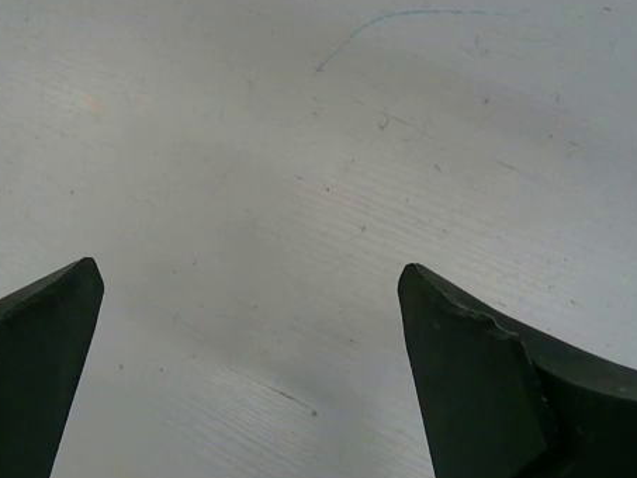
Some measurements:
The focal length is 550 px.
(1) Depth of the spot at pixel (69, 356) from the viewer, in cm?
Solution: The camera sees the spot at pixel (69, 356) at a depth of 12.5 cm.
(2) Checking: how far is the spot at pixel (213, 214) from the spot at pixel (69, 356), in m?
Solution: The spot at pixel (213, 214) and the spot at pixel (69, 356) are 0.135 m apart.
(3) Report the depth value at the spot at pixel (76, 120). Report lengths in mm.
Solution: Looking through the camera, the spot at pixel (76, 120) is about 261 mm away.
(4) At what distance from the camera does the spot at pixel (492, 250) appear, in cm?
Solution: The spot at pixel (492, 250) appears at a camera distance of 24.6 cm.
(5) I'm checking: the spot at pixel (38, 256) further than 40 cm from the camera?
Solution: no
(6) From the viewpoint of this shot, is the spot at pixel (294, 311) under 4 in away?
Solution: no
